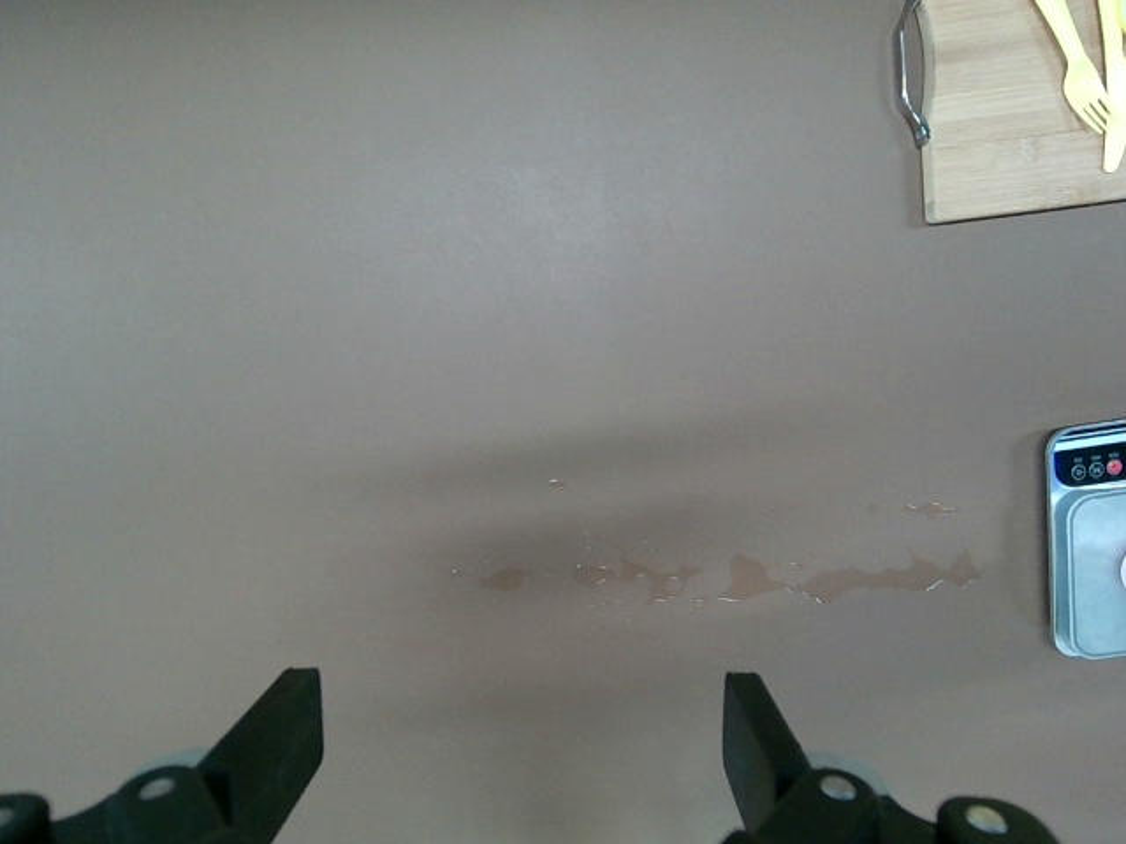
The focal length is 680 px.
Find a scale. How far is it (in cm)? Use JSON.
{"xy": [1084, 465], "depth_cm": 55.0}
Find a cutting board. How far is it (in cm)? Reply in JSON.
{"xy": [1010, 150], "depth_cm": 51.7}
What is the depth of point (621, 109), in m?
0.52
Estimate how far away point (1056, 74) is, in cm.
50.6
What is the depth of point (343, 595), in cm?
58.6
